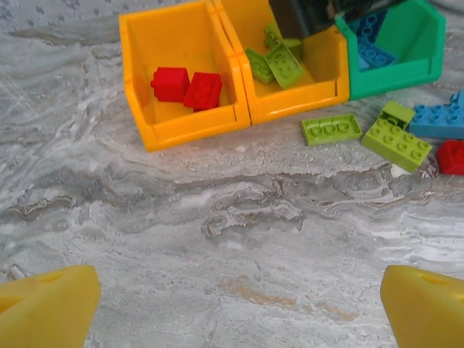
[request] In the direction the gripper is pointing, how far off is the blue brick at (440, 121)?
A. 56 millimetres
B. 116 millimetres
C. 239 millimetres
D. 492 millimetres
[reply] C. 239 millimetres
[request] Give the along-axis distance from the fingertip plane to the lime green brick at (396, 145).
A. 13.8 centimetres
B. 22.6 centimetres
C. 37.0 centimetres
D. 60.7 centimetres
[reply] B. 22.6 centimetres
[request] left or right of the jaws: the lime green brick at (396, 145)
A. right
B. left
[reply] A. right
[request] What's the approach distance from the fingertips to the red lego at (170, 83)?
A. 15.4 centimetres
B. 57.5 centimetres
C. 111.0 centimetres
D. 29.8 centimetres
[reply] D. 29.8 centimetres
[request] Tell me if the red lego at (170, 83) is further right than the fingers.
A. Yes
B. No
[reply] B. No
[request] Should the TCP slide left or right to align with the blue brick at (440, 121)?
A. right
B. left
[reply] A. right
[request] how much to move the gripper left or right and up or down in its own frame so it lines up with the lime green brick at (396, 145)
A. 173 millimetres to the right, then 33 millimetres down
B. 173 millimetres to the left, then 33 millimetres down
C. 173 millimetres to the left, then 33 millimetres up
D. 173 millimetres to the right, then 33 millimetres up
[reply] A. 173 millimetres to the right, then 33 millimetres down
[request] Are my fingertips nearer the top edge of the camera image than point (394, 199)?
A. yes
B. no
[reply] B. no
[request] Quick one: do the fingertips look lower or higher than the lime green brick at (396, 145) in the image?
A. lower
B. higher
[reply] A. lower
